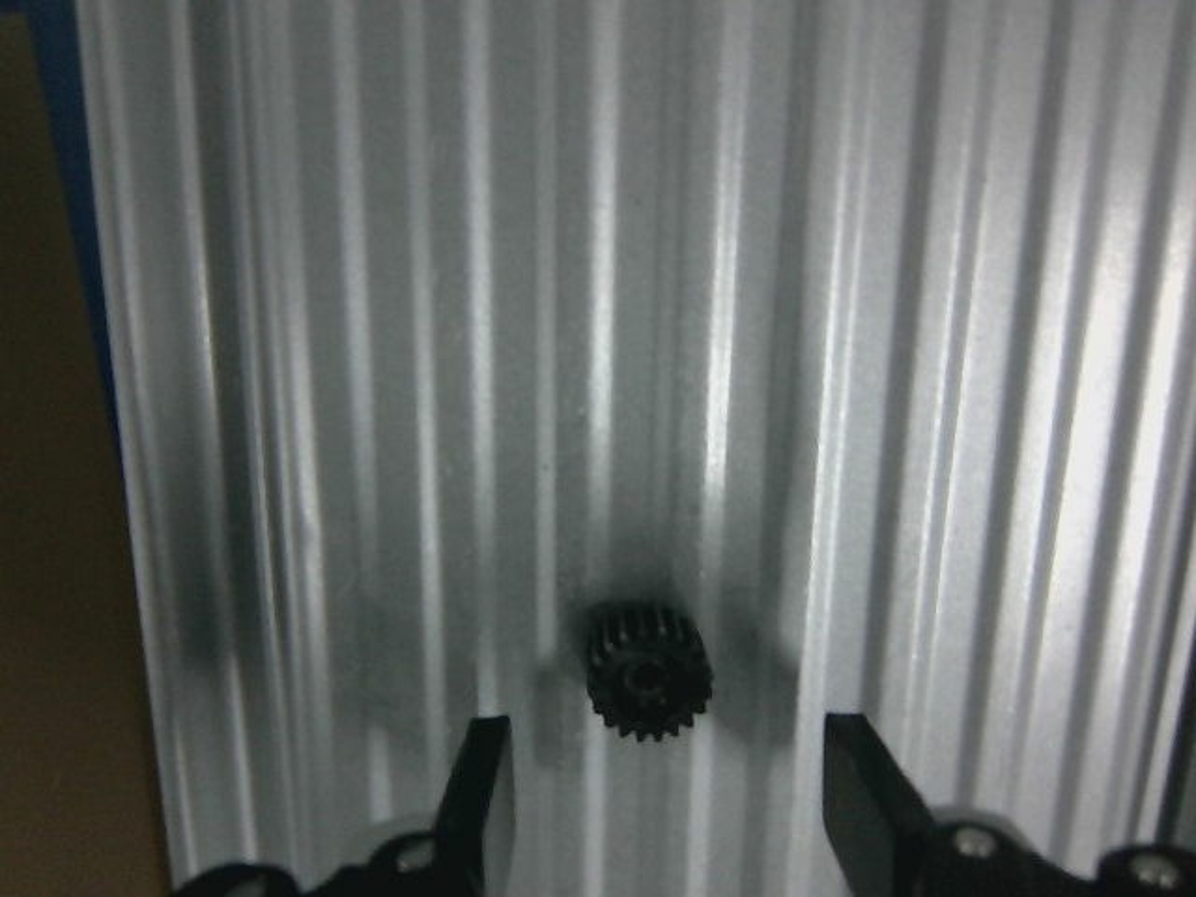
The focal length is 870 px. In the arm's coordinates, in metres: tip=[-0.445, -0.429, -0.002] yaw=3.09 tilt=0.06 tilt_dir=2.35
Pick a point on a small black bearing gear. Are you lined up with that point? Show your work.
Small black bearing gear: pixel (649, 677)
Going straight down, the gripper lands at: (665, 758)
Offset right in the picture ≈ -0.004 m
Offset up in the picture ≈ 0.020 m
Picture right, in the arm's axes = (cos(yaw), sin(yaw)) = (cos(3.09), sin(3.09)) = (-0.999, 0.052)
Picture up, in the arm's axes = (-sin(yaw), cos(yaw)) = (-0.052, -0.999)
Move = offset right * picture right + offset up * picture up = -0.004 * (-0.999, 0.052) + 0.020 * (-0.052, -0.999) = (0.003, -0.020) m
Target = tip + move = (-0.445, -0.429) + (0.003, -0.020) = (-0.442, -0.449) m
Length of the move = sqrt(0.003^2 + (-0.020)^2) = 0.02022 m
Lined up (within 0.02 m)? 0.02022 >= 0.02, so no
